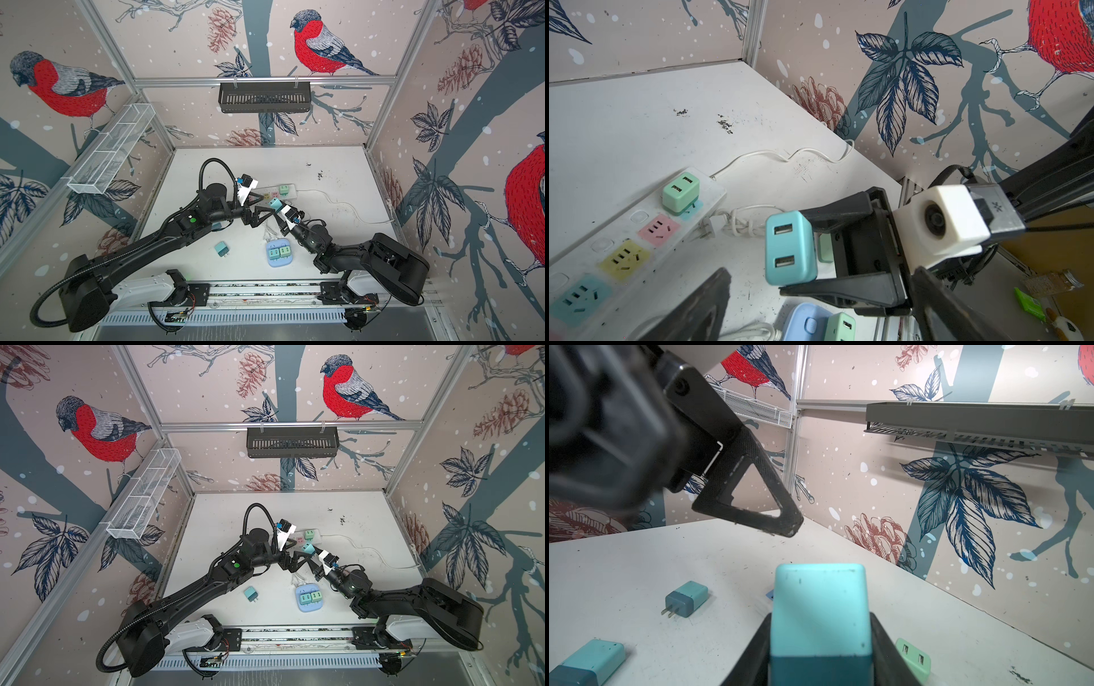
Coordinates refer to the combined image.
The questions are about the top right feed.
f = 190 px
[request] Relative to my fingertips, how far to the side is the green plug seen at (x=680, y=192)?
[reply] Left: 184 mm.
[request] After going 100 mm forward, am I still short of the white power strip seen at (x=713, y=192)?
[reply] Yes.
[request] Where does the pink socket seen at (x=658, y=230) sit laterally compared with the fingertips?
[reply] Left: 216 mm.
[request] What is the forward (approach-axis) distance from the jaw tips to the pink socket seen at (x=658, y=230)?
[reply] 136 mm.
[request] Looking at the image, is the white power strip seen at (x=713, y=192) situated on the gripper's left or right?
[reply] Left.
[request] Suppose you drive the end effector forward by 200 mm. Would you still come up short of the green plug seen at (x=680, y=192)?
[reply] No.
